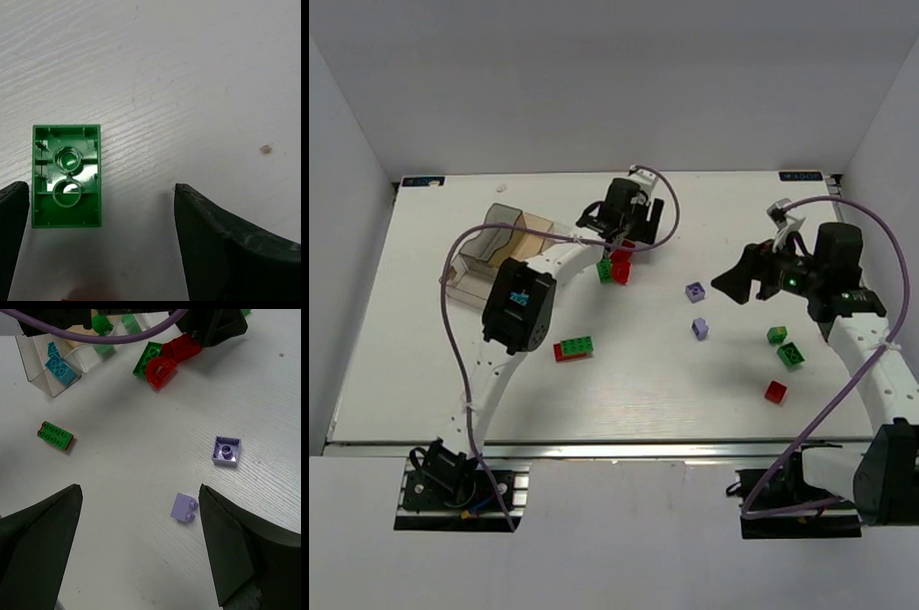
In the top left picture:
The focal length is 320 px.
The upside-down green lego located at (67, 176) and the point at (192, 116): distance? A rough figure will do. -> Looks like 78 mm.
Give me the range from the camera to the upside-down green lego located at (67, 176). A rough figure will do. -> Maybe 145 mm.
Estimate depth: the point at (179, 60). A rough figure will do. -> Maybe 184 mm.
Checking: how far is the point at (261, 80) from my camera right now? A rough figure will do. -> It's roughly 190 mm from the lens.
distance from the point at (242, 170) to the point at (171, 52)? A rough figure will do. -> Approximately 77 mm.
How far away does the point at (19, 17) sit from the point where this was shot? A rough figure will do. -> About 172 mm.
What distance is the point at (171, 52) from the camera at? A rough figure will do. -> About 183 mm from the camera.
